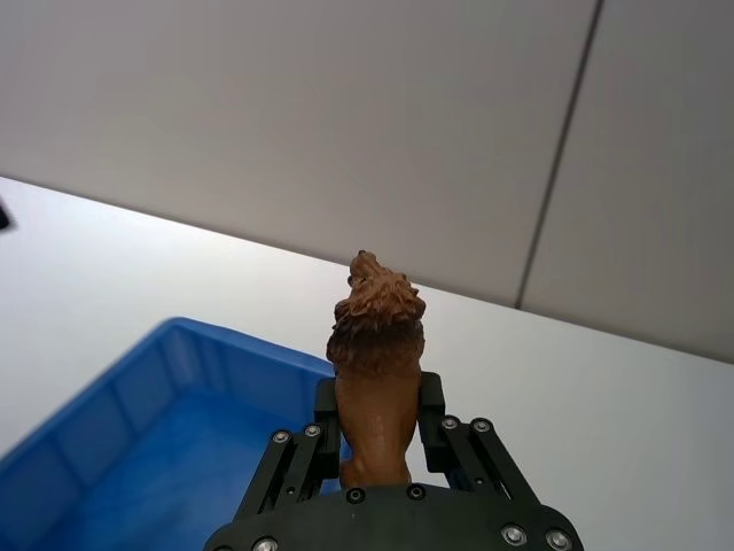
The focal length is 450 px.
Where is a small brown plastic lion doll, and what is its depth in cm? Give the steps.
Location: (376, 356)
Edges: (335, 366), (419, 375)
Span in pixels = √((419 - 335)² + (375 - 366)²) = 84 px
Real span ≈ 3.0 cm
Distance from the camera = focal length · real span / span in pixels = 450 · 3.0 / 84 = 16.1 cm
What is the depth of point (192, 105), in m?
0.545
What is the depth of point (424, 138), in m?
0.446
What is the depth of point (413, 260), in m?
0.529
